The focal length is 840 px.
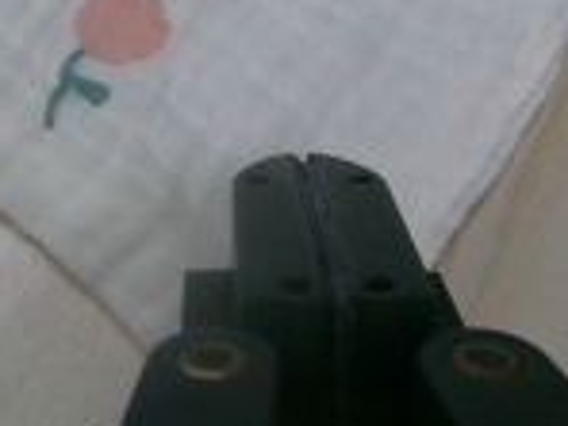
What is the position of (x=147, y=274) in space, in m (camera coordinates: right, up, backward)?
(-0.018, -0.008, -0.111)

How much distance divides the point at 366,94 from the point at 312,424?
0.064 m

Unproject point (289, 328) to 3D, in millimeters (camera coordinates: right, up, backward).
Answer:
(0, -11, -79)

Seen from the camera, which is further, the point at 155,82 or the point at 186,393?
the point at 155,82

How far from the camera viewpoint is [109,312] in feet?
0.357

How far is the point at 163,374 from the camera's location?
7.1 centimetres

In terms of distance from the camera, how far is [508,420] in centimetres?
6.6

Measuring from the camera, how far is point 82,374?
0.105 metres

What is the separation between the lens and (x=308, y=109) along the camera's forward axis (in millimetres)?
127

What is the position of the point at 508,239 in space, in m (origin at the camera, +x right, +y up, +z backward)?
(0.033, -0.004, -0.128)

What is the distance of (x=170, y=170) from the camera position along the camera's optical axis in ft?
0.385

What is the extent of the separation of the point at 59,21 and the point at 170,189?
3.1cm

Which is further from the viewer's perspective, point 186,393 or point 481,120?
point 481,120

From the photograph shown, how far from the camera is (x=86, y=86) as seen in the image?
11.9cm

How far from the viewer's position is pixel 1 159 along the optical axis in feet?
0.367

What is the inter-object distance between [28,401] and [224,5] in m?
0.066

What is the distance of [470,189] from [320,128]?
0.025 m

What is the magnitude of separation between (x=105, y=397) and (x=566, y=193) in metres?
0.077

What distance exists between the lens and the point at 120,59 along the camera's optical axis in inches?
4.80

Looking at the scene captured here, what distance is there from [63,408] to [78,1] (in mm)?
60
